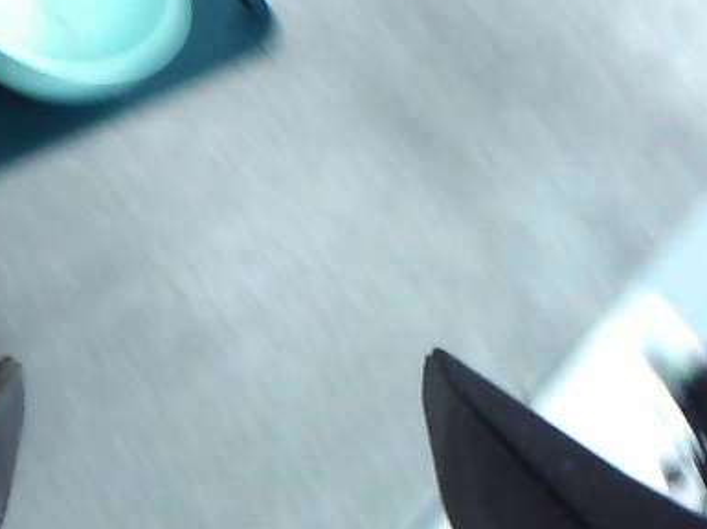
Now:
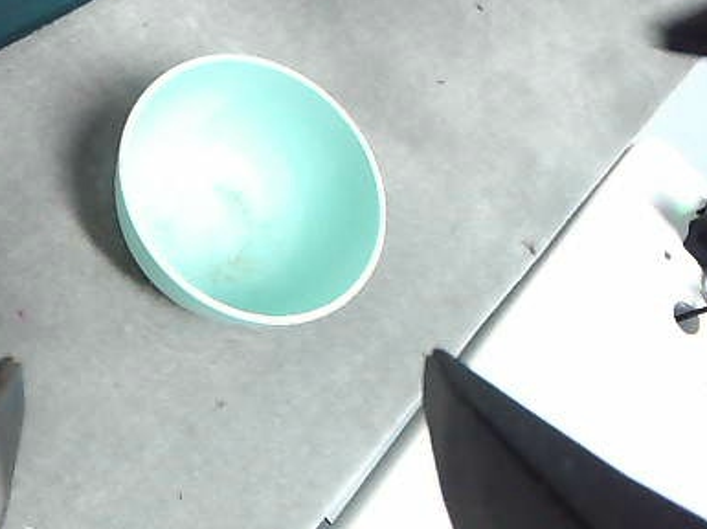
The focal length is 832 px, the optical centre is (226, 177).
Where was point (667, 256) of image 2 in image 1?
[661, 418]
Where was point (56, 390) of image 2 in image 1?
[44, 509]
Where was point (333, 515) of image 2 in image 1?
out of view
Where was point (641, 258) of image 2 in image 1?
[637, 417]
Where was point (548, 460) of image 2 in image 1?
on the gripper
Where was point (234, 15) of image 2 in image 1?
[252, 144]
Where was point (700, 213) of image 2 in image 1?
[697, 376]
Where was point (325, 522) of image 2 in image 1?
out of view
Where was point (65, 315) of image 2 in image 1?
[61, 431]
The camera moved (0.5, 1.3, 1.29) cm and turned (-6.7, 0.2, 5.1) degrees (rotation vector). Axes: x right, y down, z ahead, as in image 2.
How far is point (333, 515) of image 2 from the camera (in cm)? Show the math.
Same point in image 1: out of view, so can't triangulate
Estimated depth: about 35.7 cm
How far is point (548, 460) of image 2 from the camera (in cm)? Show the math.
Same point in image 1: it moves with the camera, so can't triangulate
Estimated depth: about 8.9 cm
